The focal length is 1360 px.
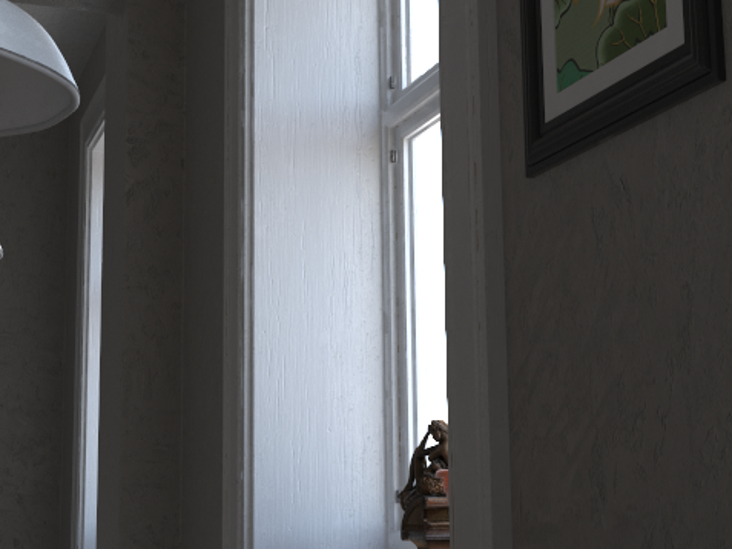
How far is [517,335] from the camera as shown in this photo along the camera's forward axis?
6.90 ft

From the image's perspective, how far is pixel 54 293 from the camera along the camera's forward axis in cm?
739

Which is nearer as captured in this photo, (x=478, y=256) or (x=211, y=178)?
(x=478, y=256)

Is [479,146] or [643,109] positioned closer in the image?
[643,109]

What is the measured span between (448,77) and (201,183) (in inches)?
82.2

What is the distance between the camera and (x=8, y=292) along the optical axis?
7313 mm

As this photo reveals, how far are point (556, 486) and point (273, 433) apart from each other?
1.72 m

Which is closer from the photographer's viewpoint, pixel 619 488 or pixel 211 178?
pixel 619 488

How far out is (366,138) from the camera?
3.82 meters

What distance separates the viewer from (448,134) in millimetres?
2327

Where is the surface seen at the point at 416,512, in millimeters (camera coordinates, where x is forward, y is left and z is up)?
(3032, -114, -532)

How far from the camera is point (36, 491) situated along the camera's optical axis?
23.6 feet

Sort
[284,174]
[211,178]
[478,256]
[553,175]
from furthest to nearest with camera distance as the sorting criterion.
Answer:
[211,178] → [284,174] → [478,256] → [553,175]

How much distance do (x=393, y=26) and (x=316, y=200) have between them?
1.83ft

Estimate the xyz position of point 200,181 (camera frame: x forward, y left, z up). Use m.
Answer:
(4.34, 0.52, 0.29)

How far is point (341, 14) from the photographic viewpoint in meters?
3.85

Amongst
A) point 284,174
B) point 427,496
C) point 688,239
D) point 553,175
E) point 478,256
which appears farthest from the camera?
point 284,174

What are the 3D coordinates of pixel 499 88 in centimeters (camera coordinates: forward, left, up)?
(221, -22, 30)

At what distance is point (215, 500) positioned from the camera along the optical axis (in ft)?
13.0

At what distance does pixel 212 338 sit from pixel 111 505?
2.54 feet

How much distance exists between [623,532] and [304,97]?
222 centimetres

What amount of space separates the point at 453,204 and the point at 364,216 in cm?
149

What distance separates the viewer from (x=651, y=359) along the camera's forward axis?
173cm
